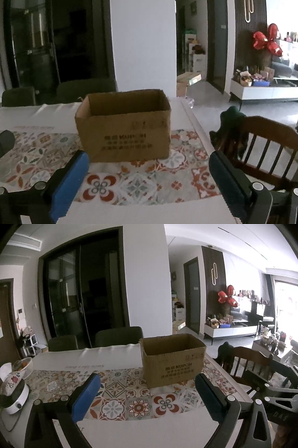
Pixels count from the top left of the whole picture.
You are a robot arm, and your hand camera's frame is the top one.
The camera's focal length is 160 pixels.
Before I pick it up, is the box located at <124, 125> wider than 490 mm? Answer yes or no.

no

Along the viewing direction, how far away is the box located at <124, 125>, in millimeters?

376 mm

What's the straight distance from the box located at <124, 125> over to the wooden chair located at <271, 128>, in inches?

18.5 in

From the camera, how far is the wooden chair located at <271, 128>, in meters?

0.432 m

